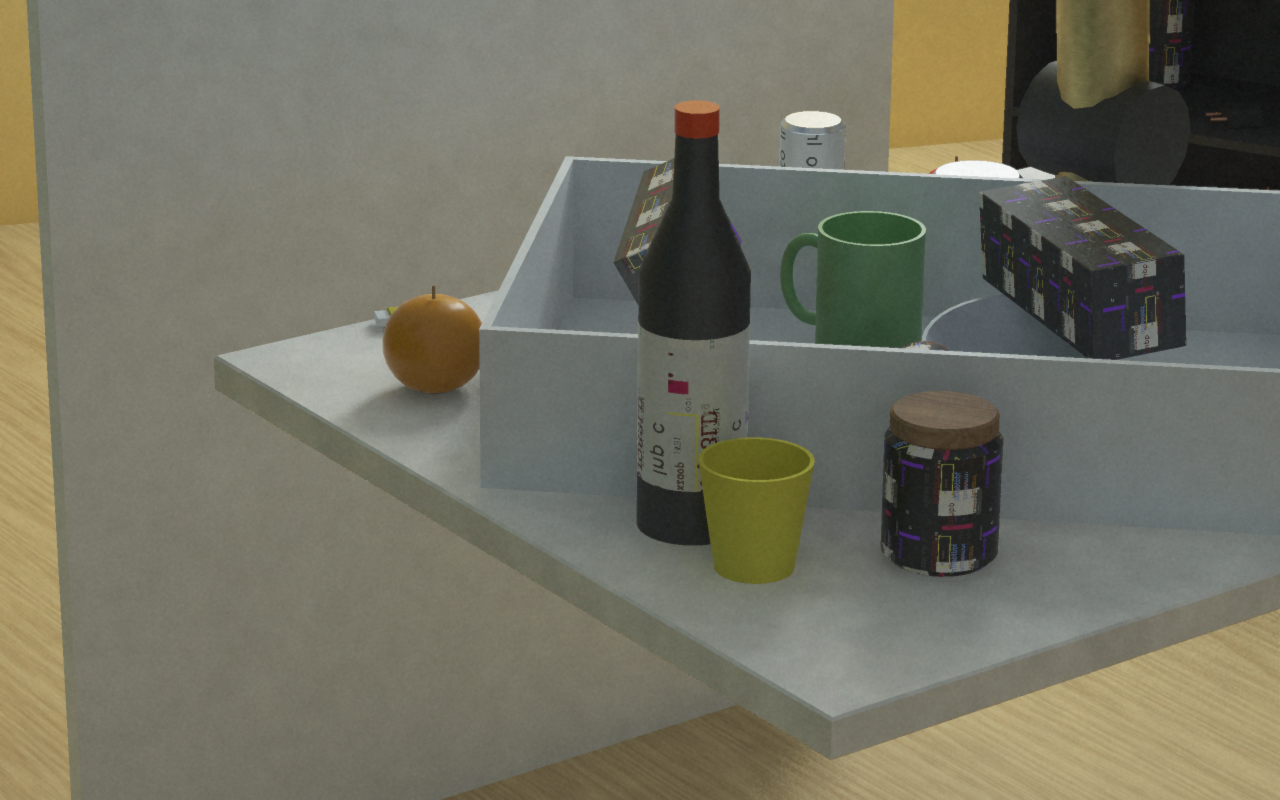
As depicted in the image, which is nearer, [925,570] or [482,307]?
[925,570]

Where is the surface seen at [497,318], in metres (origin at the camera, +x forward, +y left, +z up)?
(2.563, 0.101, 0.058)

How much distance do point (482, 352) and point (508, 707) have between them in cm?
96.0

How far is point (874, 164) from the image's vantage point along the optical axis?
350.5 centimetres

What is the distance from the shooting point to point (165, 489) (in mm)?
3133

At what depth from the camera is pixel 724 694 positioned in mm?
2332

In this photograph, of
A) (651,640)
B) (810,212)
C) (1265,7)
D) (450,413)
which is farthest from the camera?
(1265,7)

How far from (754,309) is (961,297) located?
6.53 inches

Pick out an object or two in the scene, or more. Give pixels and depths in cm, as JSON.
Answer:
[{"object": "jar", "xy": [942, 483], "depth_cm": 240.8}, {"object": "bottle", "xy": [689, 337], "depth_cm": 242.8}]

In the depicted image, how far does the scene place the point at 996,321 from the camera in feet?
9.002

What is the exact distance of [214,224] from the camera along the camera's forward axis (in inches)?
121.25

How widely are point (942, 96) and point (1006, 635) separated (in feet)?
9.947

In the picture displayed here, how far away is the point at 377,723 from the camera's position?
3.352 m

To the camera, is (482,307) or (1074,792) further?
(1074,792)

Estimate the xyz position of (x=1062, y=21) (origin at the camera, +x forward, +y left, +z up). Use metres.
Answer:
(2.885, -0.336, 0.301)

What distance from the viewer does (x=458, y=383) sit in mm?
2726

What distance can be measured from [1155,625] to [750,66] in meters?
1.111

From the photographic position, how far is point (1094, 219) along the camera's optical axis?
8.778 feet
